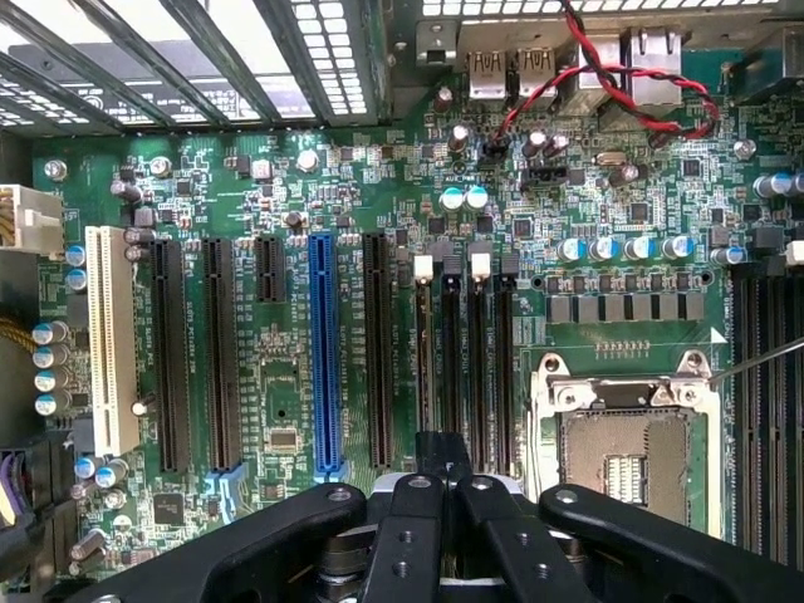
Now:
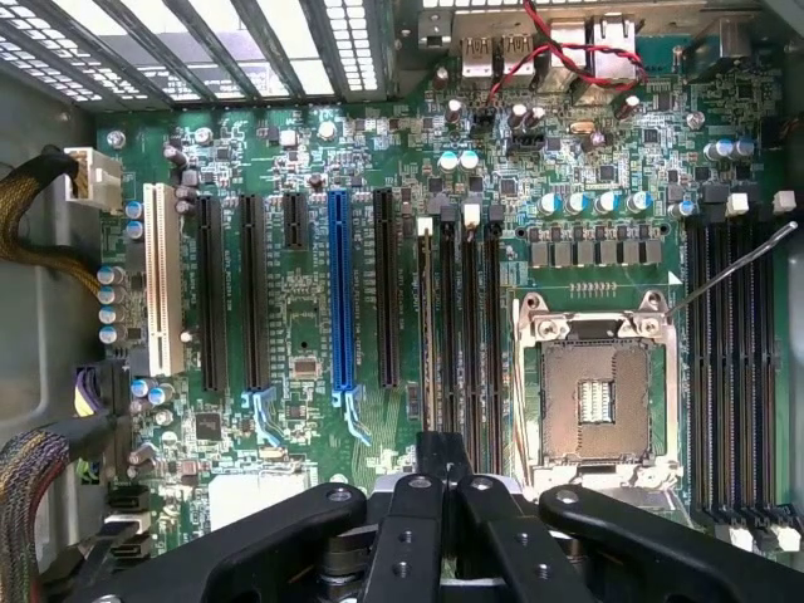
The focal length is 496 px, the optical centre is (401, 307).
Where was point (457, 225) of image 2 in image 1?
[463, 275]
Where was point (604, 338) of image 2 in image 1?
[636, 407]
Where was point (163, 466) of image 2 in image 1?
[115, 556]
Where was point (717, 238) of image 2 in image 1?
[771, 291]
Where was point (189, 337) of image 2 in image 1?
[142, 408]
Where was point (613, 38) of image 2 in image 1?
[655, 54]
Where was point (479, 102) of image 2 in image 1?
[488, 127]
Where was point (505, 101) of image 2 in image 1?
[520, 126]
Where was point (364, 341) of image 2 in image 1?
[353, 409]
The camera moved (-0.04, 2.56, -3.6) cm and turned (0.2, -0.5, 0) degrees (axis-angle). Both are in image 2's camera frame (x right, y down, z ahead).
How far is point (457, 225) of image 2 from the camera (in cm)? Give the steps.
Same point in image 1: (463, 275)
Lens distortion: small
With the camera's turn undone = (463, 275) rotated by (-0.2, 0.5, 0) degrees = (467, 277)
Shift in y = 277 - 225 = 52 px
Pixels from centre = 277 - 307 = -30 px
Depth = (focal length * move down - pixels from centre * move ahead) / shift = (496 * 2.56 - (-30) * (-3.6)) / 52 = (1269.76 - 108) / 52 = 1161.76 / 52 = 22.3 cm
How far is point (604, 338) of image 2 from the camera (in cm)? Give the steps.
Same point in image 1: (636, 407)
Lens distortion: small
With the camera's turn undone = (636, 407) rotated by (-0.2, 0.5, 0) degrees = (641, 409)
Shift in y = 409 - 338 = 71 px
Pixels from centre = 409 - 307 = 102 px
Depth = (focal length * move down - pixels from centre * move ahead) / shift = (496 * 2.56 - 102 * (-3.6)) / 71 = (1269.76 - (-367.2)) / 71 = 1636.96 / 71 = 23.1 cm
